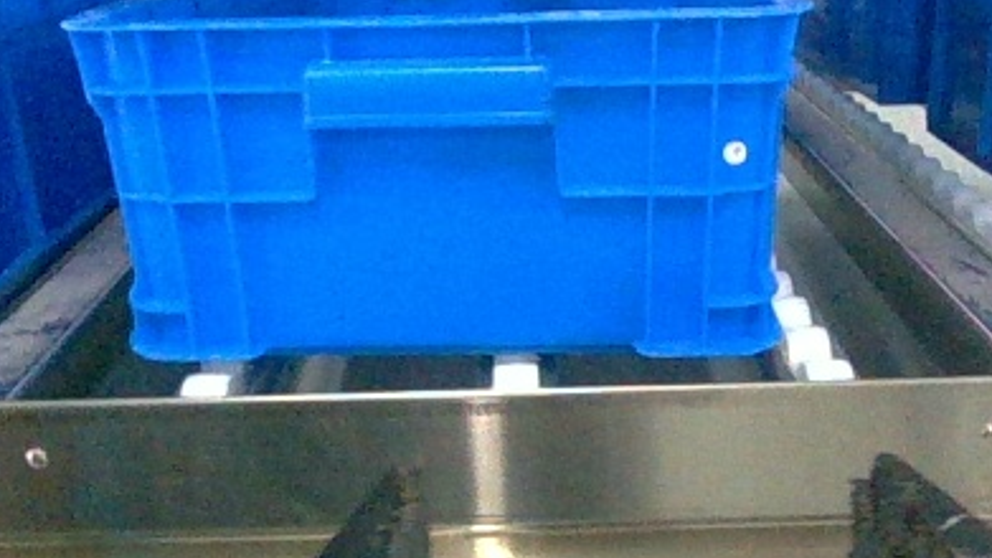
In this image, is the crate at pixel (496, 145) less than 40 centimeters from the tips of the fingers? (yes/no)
yes

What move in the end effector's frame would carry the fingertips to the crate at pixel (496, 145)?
2.7 centimeters to the left; 10.0 centimeters down; 32.2 centimeters forward

